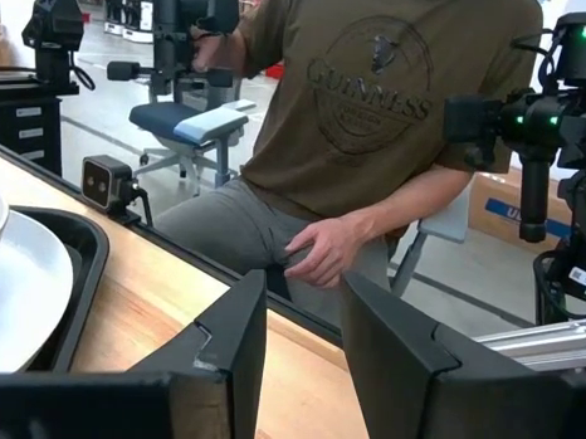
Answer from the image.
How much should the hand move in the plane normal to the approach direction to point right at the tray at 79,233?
17.7 centimetres to the left / 8.2 centimetres down
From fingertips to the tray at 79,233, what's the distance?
30.7 centimetres
